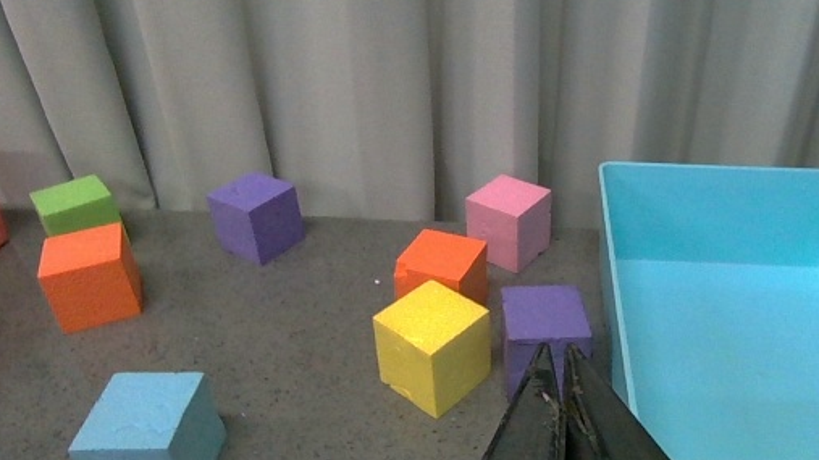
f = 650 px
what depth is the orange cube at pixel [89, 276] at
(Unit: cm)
52.1 centimeters
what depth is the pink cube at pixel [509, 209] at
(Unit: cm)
59.2 centimeters
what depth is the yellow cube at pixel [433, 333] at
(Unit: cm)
43.9 centimeters
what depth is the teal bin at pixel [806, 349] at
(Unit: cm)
51.3 centimeters
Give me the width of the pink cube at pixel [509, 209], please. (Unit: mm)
81 millimeters
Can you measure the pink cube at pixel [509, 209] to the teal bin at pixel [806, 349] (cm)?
27.4 centimeters
